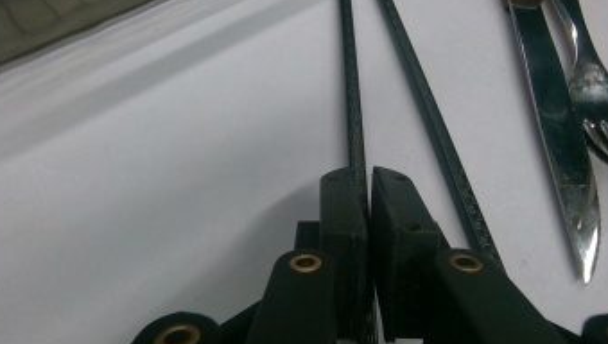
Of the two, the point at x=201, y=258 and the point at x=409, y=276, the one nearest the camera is the point at x=409, y=276.
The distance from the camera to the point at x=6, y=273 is 10.5 centimetres.
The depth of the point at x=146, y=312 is 10.3 centimetres.
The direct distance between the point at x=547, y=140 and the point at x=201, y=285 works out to 11.7 centimetres.
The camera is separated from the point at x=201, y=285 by 10.6 centimetres.
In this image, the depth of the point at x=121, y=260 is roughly 10.8 centimetres.
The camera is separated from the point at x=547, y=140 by 12.4 centimetres.
